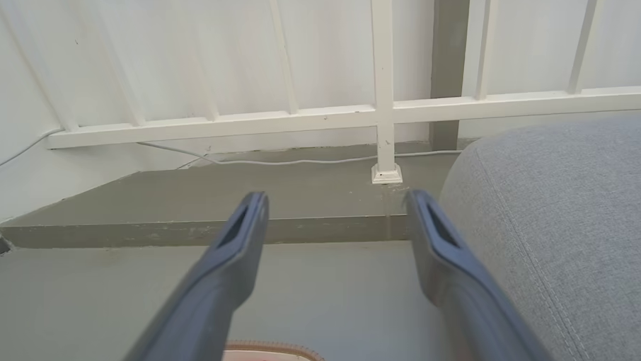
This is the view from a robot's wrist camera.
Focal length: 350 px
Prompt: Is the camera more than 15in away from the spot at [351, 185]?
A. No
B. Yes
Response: B

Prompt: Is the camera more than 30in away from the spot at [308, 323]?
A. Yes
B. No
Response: B

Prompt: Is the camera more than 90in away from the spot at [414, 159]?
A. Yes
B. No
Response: B

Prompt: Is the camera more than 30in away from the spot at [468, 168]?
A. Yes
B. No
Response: B

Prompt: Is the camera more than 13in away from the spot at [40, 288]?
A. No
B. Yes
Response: B

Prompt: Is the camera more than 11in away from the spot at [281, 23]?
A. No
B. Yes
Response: B

